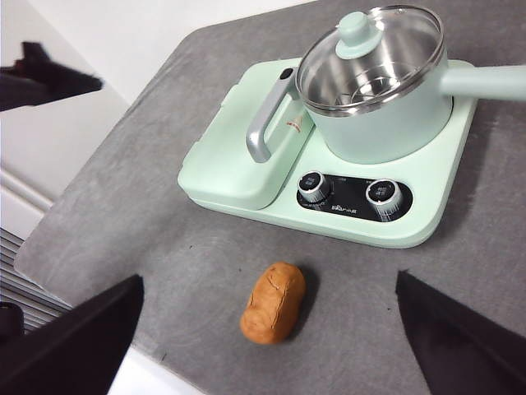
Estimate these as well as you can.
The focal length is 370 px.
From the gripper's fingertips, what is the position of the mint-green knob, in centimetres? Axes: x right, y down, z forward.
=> (8.8, -18.6, 24.1)
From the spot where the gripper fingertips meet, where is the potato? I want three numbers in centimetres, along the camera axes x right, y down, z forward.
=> (-0.1, 9.5, 26.1)
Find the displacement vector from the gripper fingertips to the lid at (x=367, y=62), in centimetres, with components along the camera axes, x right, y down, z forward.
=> (10.2, -17.0, 26.6)
